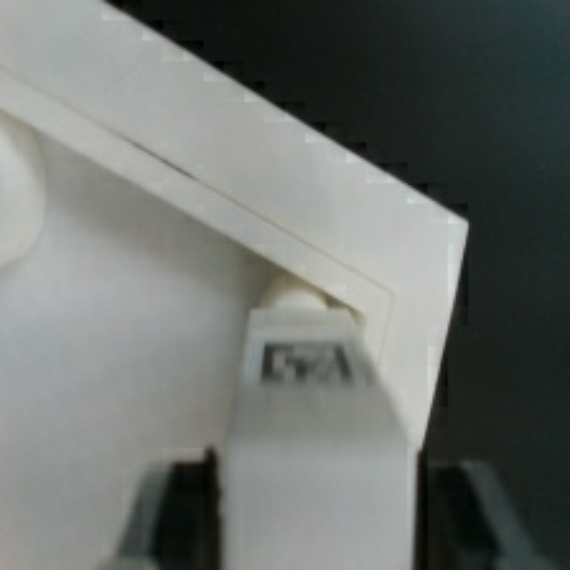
The estimated depth of point (487, 125) from the camera is 16.2 cm.
The panel at (153, 281) lies at a distance from point (113, 100) of about 4.6 cm.
The z-distance from the camera to point (293, 311) is 13.7 cm.
